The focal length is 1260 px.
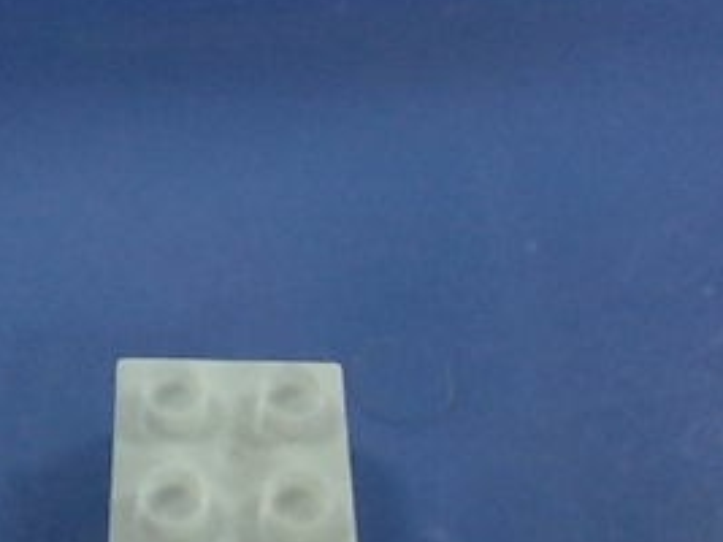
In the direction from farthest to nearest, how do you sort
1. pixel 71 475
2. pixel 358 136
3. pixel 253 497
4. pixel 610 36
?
pixel 610 36 → pixel 358 136 → pixel 71 475 → pixel 253 497

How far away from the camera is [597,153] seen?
24.1 cm

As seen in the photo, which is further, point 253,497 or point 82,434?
point 82,434

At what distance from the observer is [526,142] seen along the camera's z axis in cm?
24.0

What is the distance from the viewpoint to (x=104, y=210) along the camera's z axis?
0.707ft

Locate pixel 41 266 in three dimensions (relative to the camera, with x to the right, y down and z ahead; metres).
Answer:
(-0.053, -0.001, 0.206)

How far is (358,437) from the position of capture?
7.69 inches

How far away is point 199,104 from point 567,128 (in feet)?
0.226

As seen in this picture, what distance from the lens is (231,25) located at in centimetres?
24.9

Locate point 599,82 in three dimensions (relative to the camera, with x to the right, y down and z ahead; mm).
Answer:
(45, -36, 253)

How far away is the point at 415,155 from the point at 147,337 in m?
0.064

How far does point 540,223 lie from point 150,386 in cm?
8.6

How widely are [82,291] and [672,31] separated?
13.4cm

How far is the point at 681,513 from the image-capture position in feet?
0.641

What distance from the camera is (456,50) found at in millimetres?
253

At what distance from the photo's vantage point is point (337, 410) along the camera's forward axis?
173 mm

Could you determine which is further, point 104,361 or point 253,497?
point 104,361

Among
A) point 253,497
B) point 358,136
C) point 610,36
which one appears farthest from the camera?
point 610,36

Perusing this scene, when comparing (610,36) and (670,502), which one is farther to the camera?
(610,36)

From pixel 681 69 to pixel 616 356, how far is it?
0.073 metres

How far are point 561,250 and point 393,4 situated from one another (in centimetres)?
6.7

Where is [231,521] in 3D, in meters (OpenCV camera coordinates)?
(-0.017, 0.032, 0.161)

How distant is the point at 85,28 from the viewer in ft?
0.797
